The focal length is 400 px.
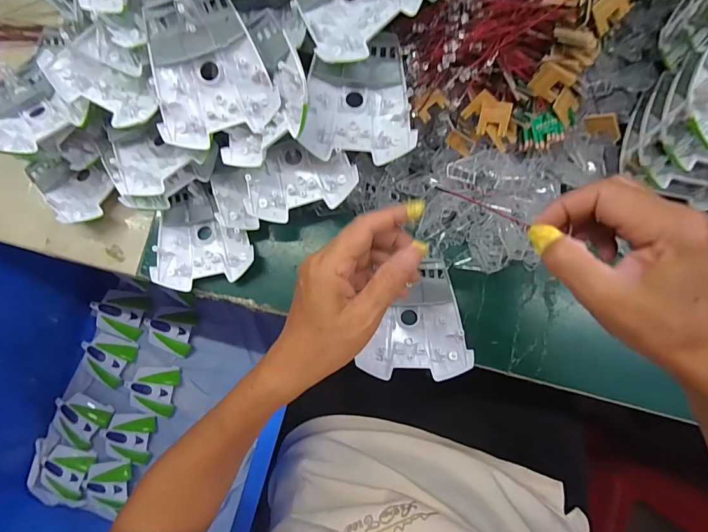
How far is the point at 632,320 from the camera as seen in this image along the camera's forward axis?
22.5 cm

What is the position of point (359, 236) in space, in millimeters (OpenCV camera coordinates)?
(2, -19, 264)

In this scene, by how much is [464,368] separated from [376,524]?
0.513ft

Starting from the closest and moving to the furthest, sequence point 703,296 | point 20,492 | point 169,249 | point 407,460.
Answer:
point 703,296, point 169,249, point 407,460, point 20,492

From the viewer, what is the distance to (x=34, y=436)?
690 mm

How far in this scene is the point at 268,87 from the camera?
0.326m

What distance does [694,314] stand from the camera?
0.221 meters

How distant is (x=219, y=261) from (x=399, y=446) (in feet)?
0.915

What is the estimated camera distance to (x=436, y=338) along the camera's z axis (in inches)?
15.09

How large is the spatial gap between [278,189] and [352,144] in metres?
0.078

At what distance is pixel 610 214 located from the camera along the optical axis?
9.28 inches

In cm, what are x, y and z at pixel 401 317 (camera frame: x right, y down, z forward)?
(4.4, 5.0, 38.5)

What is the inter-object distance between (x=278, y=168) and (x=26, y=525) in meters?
0.807

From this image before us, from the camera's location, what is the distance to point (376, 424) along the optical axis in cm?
47.0

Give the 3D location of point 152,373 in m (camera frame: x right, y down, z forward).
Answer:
(-0.392, 0.208, 0.730)

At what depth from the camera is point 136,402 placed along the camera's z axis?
2.379 ft

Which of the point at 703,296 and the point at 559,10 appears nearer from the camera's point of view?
the point at 703,296

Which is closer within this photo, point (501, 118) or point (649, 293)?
point (649, 293)

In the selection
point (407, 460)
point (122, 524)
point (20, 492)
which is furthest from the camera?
point (20, 492)

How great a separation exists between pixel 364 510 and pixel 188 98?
40.3 centimetres

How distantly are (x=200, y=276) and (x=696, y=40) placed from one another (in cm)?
49.4

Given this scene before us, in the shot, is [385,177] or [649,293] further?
[385,177]

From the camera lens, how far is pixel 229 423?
27.5cm
